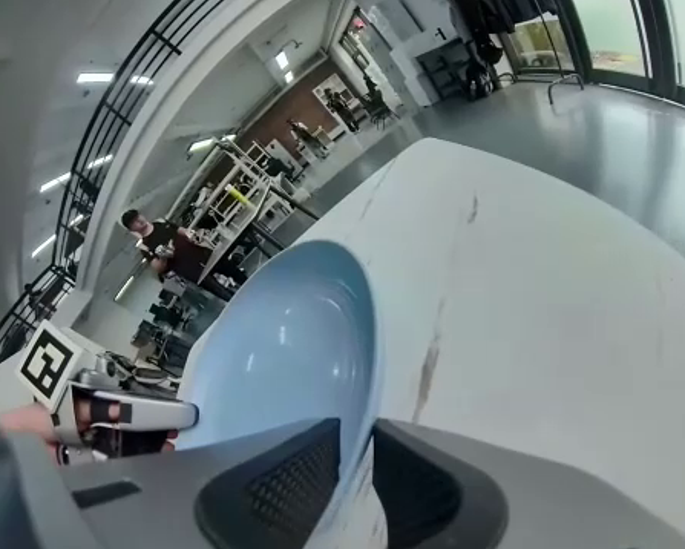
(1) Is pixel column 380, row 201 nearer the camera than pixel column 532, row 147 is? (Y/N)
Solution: Y.
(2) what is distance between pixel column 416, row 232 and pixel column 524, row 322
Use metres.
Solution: 0.133
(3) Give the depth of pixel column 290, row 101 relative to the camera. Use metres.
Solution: 4.733
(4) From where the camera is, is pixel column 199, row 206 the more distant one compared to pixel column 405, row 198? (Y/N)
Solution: Y.
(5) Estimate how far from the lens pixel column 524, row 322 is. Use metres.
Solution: 0.105
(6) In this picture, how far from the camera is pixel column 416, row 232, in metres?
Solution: 0.217
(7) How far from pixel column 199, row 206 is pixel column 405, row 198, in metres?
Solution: 4.210
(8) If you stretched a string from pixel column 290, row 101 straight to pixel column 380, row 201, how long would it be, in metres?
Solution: 5.990
